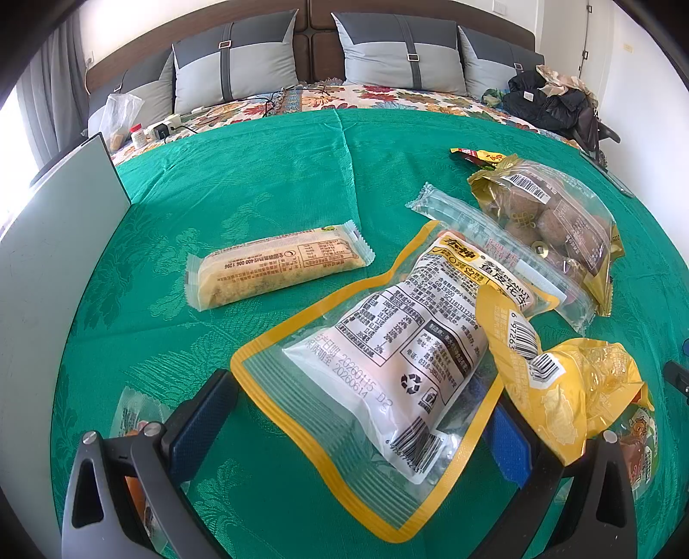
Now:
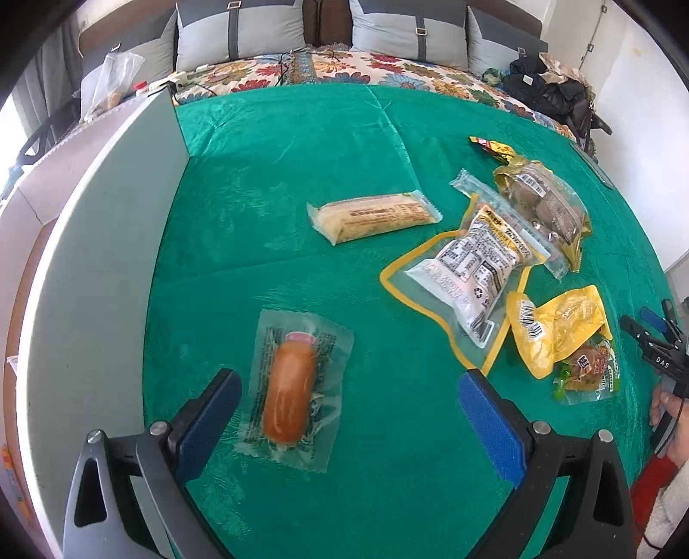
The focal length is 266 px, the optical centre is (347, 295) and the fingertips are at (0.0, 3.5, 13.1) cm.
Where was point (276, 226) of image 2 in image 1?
[165, 284]
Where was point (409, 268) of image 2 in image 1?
[289, 344]
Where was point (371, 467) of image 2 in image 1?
out of view
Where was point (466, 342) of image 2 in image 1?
[379, 477]
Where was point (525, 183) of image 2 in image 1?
[516, 187]
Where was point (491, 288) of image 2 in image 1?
[447, 370]
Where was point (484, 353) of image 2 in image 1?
[420, 493]
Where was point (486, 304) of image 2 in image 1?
[430, 402]
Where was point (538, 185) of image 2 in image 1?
[537, 187]
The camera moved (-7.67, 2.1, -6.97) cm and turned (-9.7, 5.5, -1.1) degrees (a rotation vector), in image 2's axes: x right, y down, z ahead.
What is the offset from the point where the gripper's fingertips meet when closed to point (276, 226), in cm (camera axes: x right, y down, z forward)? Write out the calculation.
In image 1: (165, 284)
Lens distortion: too large to triangulate
Depth by eye ≈ 20.1 cm
Right of the camera ≈ -5.7 cm
Down from the camera ≈ -5.5 cm
From the fingertips = (right, down, depth) - fingertips = (-5.7, -5.5, 20.1) - (0.0, 3.5, 13.1) = (-5.7, -9.0, 7.0) cm
Between the fingers? no
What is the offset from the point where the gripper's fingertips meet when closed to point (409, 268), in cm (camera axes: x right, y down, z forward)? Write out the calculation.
In image 1: (289, 344)
Lens distortion: small
With the camera's turn undone = (289, 344) rotated by (9.7, -5.5, 1.1) degrees = (262, 298)
Disparity in x = 262 - 409 = -147 px
Pixels from centre = 262 - 347 = -85 px
Depth = (focal length * move right - pixels from centre * move ahead) / disparity = (266 * (-7.67) - (-85) * (-6.97)) / (-147) = (-2040.22 - 592.45) / (-147) = -2632.67 / (-147) = 17.9 cm
Right of the camera ≈ 4.3 cm
Down from the camera ≈ -1.9 cm
From the fingertips = (right, down, depth) - fingertips = (4.3, -1.9, 17.9) - (0.0, 3.5, 13.1) = (4.3, -5.4, 4.8) cm
Between the fingers? no
